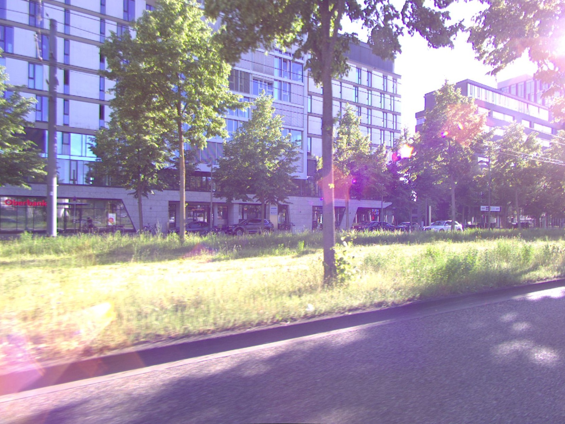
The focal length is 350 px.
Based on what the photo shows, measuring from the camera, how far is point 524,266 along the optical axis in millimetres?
8524

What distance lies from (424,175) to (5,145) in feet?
125

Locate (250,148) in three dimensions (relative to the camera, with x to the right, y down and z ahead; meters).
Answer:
(-2.58, -4.87, 27.99)

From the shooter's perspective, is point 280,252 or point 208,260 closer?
point 208,260

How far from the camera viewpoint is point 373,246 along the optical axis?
1483 cm

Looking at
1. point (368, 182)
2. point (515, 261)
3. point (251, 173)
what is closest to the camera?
point (515, 261)

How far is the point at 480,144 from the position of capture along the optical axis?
26.9 m

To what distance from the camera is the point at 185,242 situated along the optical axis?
1492 cm

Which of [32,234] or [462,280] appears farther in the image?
[32,234]

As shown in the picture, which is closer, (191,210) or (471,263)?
(471,263)

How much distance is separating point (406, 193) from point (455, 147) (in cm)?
1213

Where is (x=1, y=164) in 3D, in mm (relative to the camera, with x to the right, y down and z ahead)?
(-17433, -2821, 21750)

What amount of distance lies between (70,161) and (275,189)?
21.4 meters

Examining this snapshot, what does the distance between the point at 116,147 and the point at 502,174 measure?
31723 mm

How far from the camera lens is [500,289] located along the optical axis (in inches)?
267

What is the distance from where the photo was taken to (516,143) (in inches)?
1254

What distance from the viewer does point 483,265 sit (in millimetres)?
7478

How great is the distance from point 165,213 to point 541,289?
3758 cm

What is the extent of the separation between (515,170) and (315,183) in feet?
59.8

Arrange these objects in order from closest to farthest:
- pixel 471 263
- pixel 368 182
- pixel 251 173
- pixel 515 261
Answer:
pixel 471 263 → pixel 515 261 → pixel 251 173 → pixel 368 182

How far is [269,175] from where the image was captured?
31.5 meters

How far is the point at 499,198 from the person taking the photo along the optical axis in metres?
50.3

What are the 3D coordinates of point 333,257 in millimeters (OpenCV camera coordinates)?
(925, 796, 6339)
